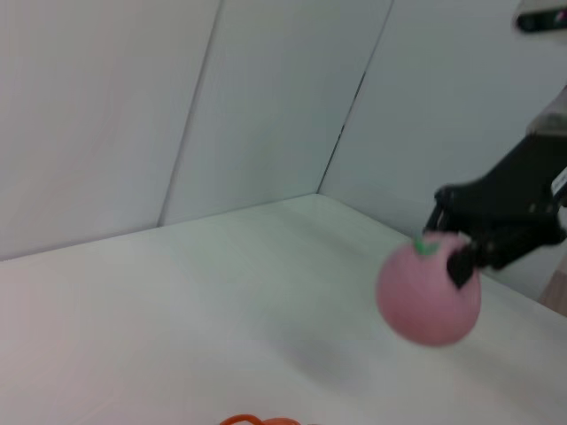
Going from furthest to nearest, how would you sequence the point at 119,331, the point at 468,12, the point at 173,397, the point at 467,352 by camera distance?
the point at 468,12 → the point at 467,352 → the point at 119,331 → the point at 173,397

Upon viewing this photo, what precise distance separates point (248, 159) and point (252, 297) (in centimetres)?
21.9

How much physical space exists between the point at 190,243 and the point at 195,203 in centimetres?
6.6

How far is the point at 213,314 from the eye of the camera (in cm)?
46.8

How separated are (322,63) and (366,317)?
1.132 ft

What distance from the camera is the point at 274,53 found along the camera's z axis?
61.5 cm

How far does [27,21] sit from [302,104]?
0.41m

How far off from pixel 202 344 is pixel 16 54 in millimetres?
249

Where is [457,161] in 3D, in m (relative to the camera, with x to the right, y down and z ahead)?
(0.260, -0.077, 0.785)

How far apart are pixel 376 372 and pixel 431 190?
41.1cm

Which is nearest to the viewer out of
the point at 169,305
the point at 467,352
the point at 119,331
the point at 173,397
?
the point at 173,397

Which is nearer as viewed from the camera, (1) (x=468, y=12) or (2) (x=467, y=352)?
(2) (x=467, y=352)

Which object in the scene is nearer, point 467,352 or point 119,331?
point 119,331

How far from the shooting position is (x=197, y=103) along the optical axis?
548 millimetres

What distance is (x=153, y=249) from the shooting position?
1.777 feet

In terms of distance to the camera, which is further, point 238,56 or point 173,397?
point 238,56

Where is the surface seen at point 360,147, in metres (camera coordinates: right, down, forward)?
(0.131, -0.107, 0.855)

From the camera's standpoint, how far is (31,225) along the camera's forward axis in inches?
17.84

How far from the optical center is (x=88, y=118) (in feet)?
1.47

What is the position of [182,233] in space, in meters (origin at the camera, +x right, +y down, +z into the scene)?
(-0.105, 0.020, 0.598)

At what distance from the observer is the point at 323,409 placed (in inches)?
15.78

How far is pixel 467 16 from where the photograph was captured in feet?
2.45

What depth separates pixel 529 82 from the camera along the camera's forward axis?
28.41 inches
